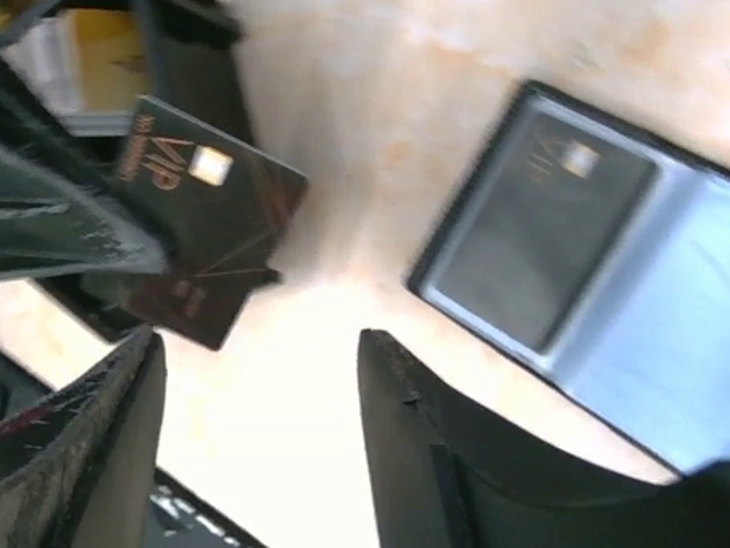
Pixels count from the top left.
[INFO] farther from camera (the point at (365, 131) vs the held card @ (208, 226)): The point at (365, 131)
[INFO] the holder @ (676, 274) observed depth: 26.4 cm
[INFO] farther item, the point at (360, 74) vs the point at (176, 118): The point at (360, 74)
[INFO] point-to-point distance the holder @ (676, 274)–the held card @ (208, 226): 16.8 cm
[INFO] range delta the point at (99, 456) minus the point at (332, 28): -26.2 cm
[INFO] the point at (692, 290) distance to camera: 26.2 cm
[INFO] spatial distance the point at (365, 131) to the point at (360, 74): 2.9 cm
